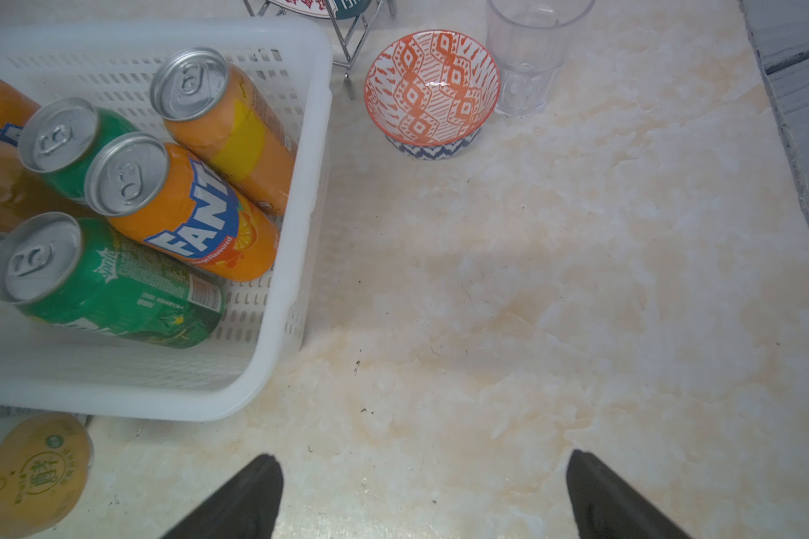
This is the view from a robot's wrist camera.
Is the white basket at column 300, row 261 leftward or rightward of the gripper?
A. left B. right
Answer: A
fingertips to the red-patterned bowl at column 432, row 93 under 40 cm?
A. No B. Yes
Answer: B
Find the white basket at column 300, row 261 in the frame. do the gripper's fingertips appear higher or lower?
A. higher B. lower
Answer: B
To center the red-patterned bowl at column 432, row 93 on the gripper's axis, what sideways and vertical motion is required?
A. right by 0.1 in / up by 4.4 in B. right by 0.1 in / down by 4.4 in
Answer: A
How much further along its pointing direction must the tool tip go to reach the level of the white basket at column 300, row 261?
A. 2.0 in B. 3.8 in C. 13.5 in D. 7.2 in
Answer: B
